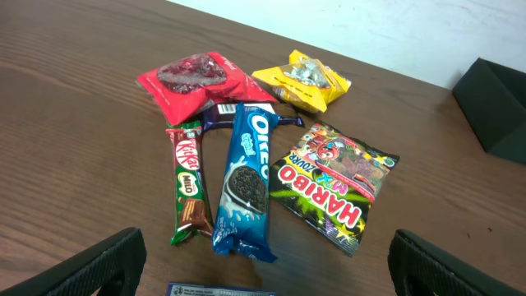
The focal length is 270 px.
How wide is the packet at x=327, y=177 where the fingers would close on it? Tell me briefly.

Approximately 11.2 cm.

